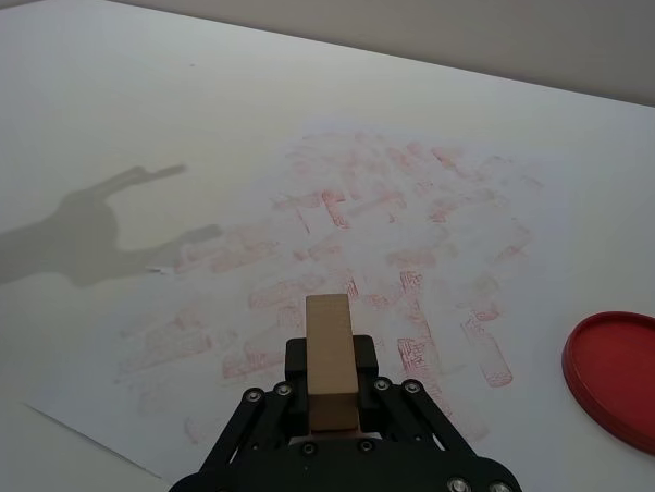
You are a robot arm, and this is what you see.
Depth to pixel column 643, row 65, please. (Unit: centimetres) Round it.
36 centimetres

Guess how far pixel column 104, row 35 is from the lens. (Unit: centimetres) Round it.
53 centimetres

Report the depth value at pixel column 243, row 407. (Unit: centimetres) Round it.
14 centimetres

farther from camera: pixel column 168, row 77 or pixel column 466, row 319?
pixel column 168, row 77

